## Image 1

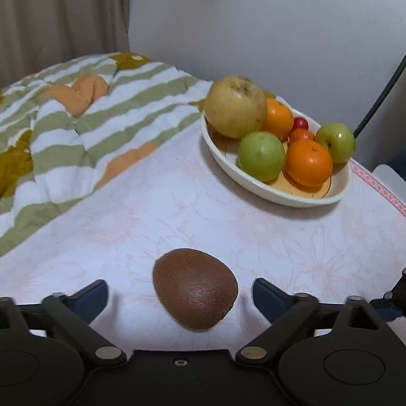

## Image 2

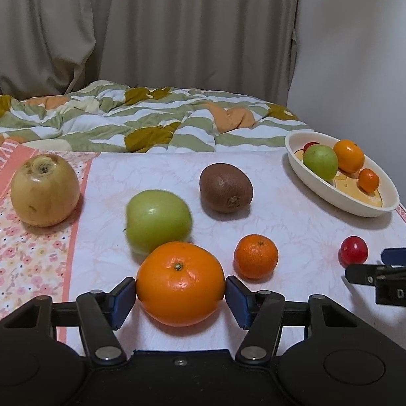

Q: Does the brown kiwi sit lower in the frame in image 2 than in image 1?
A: No.
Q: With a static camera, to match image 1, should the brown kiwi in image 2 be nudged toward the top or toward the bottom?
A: Toward the bottom.
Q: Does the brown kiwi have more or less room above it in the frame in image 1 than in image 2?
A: More.
